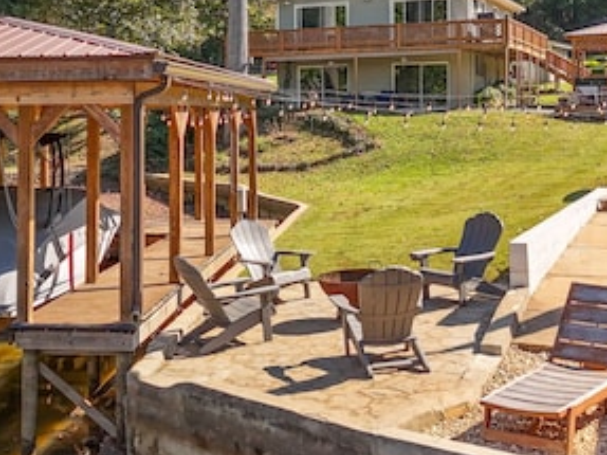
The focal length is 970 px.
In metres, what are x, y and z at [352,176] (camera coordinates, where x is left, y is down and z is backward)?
(-1.26, -1.35, -25.52)

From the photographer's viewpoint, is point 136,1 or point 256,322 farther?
point 136,1

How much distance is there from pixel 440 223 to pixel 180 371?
9861 mm

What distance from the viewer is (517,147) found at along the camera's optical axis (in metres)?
25.9

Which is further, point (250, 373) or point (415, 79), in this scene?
point (415, 79)

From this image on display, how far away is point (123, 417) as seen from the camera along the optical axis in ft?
31.3

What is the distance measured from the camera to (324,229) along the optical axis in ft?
63.5

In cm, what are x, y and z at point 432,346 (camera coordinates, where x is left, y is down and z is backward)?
(-131, 120, -1028)

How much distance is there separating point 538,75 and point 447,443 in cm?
3682

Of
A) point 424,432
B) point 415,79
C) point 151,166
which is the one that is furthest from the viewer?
point 415,79

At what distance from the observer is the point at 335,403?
8323 mm

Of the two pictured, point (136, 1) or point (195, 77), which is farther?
point (136, 1)

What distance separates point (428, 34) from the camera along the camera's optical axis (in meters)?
33.4

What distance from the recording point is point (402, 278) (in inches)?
365

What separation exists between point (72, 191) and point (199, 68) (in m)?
3.09

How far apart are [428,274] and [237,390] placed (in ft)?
14.9

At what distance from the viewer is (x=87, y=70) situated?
9225mm

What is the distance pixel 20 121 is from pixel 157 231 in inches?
307

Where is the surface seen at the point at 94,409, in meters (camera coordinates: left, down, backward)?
(2.15, 1.85, -10.01)

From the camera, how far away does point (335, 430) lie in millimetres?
7580

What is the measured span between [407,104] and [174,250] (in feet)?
76.6

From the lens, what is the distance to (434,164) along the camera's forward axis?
83.1 feet

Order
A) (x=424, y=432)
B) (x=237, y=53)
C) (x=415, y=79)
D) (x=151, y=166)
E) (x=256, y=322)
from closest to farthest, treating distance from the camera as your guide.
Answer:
(x=424, y=432)
(x=256, y=322)
(x=237, y=53)
(x=151, y=166)
(x=415, y=79)
